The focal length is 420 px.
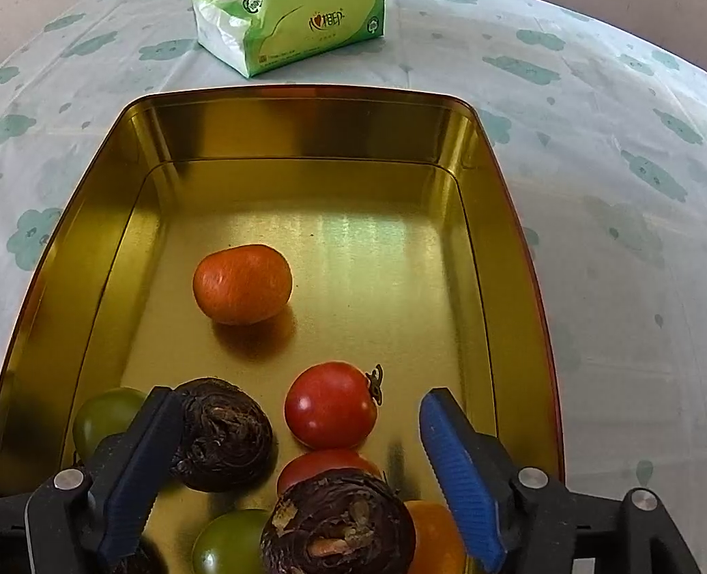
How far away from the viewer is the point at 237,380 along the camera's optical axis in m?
0.159

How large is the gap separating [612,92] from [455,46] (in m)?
0.162

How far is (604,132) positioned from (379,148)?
203 millimetres

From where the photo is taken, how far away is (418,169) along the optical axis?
227 mm

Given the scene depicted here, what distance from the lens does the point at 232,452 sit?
0.383 ft

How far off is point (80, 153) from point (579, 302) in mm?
313

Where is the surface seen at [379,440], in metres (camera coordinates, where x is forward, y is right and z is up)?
(0.152, 0.011, -0.058)

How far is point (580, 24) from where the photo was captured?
42.1 centimetres

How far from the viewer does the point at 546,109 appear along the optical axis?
0.920ft

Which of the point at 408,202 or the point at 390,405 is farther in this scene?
the point at 408,202

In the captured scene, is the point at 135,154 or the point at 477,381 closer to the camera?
the point at 477,381

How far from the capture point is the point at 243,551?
0.099 m

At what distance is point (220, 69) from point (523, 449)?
0.314 metres

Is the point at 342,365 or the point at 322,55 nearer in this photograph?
the point at 342,365

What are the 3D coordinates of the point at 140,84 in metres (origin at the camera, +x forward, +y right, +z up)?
(0.273, -0.163, 0.162)

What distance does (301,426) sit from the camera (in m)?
0.134

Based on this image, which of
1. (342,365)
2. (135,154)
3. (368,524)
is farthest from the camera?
(135,154)

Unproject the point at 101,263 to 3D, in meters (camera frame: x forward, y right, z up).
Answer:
(0.169, -0.116, 0.011)

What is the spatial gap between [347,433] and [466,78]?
27.8cm

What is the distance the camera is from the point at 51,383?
0.422ft

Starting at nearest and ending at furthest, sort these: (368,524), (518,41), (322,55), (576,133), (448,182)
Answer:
(368,524)
(448,182)
(576,133)
(322,55)
(518,41)

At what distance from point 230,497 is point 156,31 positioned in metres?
0.415

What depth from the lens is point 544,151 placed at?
25.1cm
